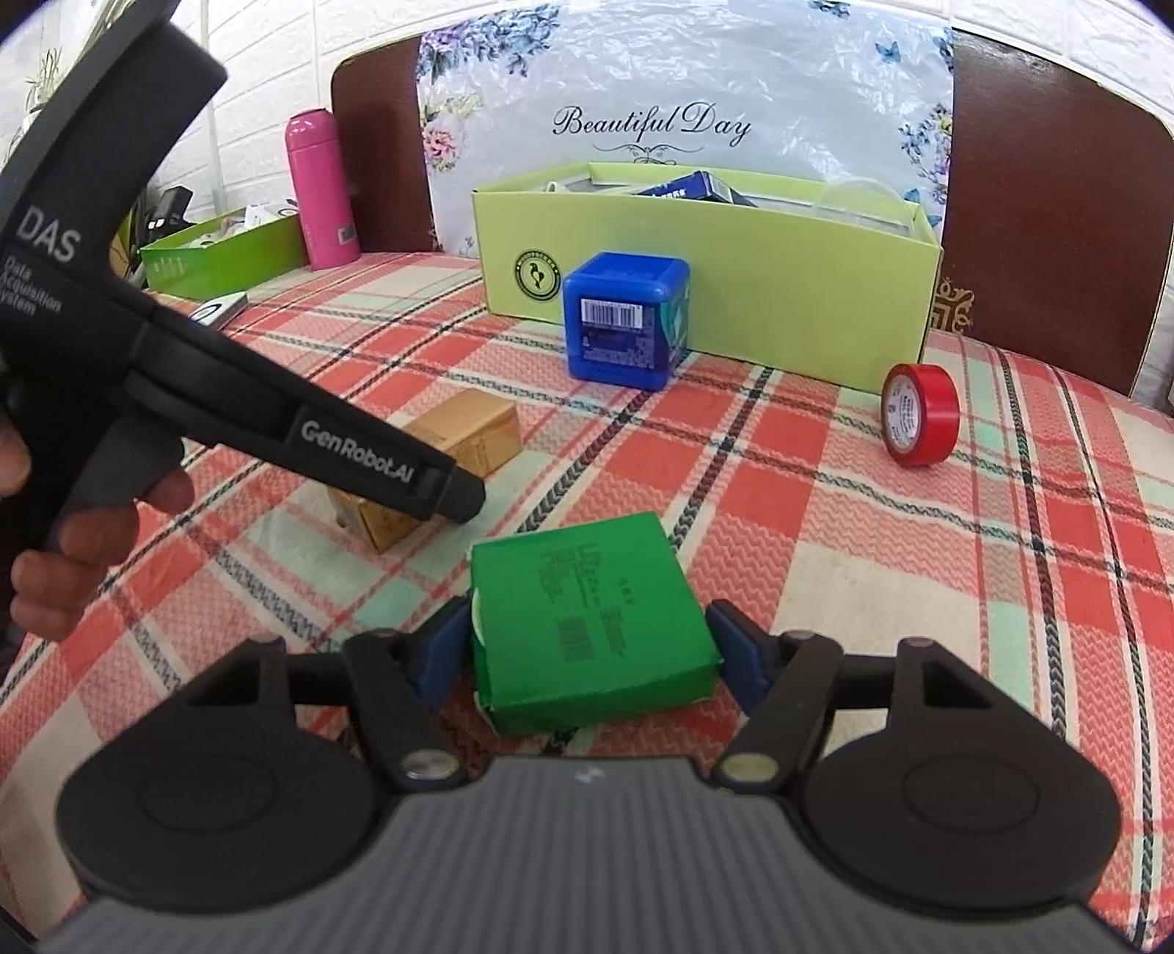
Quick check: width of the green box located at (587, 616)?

2.2 in

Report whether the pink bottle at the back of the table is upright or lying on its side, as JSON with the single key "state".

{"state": "upright"}

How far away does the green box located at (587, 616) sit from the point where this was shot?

5.0 in

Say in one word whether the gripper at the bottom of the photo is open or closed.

Open

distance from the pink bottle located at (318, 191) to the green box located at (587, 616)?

23.8 in

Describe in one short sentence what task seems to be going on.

A small green box is being handled with a gripper on a table, perhaps to pick it up or move it.

